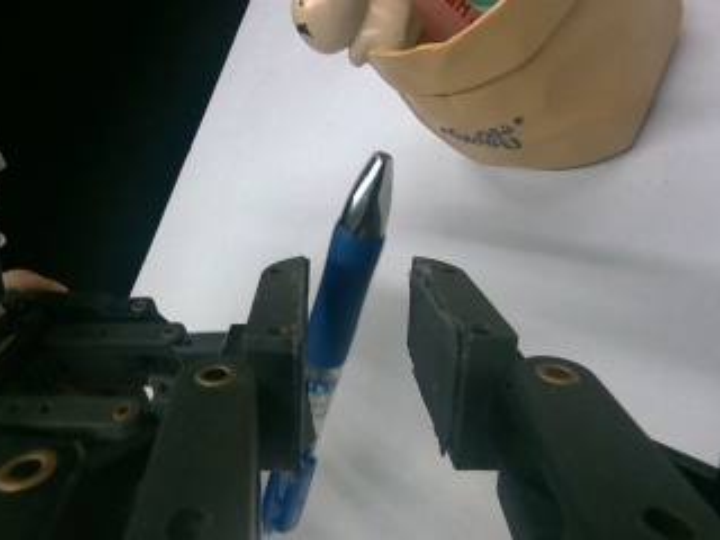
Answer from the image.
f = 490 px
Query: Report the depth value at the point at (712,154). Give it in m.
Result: 0.148 m
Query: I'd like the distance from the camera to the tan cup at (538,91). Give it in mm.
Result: 139 mm
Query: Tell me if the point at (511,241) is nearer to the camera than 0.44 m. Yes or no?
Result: yes
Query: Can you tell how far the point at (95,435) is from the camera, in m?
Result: 0.120 m
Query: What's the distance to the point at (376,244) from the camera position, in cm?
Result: 10.1 cm
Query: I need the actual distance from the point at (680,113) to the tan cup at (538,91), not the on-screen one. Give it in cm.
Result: 5.2 cm
